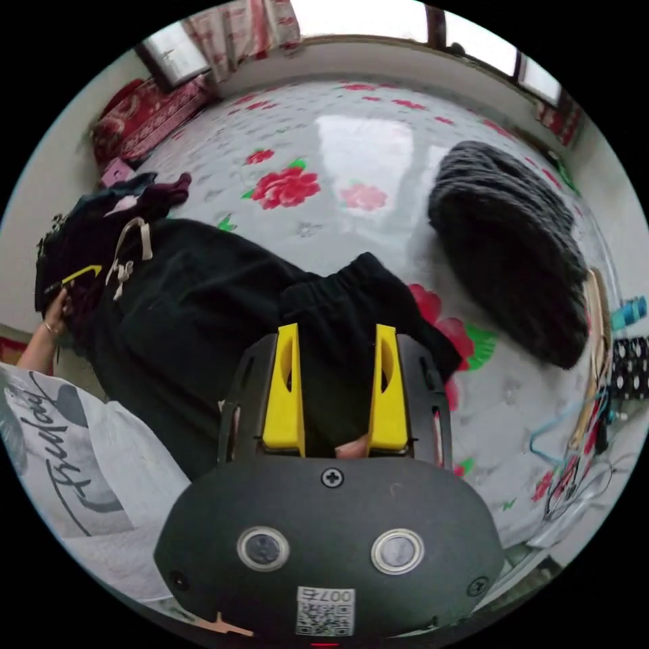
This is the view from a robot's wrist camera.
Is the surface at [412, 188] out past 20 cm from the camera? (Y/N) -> Y.
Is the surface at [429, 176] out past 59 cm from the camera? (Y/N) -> N.
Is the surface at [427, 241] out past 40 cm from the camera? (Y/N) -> N.
